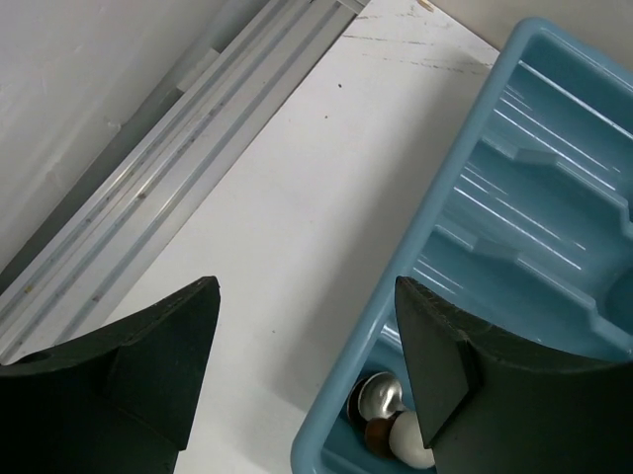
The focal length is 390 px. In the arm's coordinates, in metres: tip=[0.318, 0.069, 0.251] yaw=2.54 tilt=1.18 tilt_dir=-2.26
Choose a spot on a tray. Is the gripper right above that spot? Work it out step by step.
Tray: pixel (519, 234)
Where the gripper would land: (264, 326)
Offset right in the image ≈ 0.287 m
Offset up in the image ≈ 0.103 m
Image right, in the arm's axes = (cos(yaw), sin(yaw)) = (cos(2.54), sin(2.54)) = (-0.824, 0.566)
Image up, in the arm's axes = (-sin(yaw), cos(yaw)) = (-0.566, -0.824)
Move = offset right · image right + offset up · image up = 0.287 · (-0.824, 0.566) + 0.103 · (-0.566, -0.824) = (-0.295, 0.078) m
Target = tip + move = (0.318, 0.069) + (-0.295, 0.078) = (0.023, 0.147) m
Length of the move = √((-0.295)² + 0.078²) = 0.305 m
Lined up (within 0.02 m)? 0.305 ≥ 0.02, so no
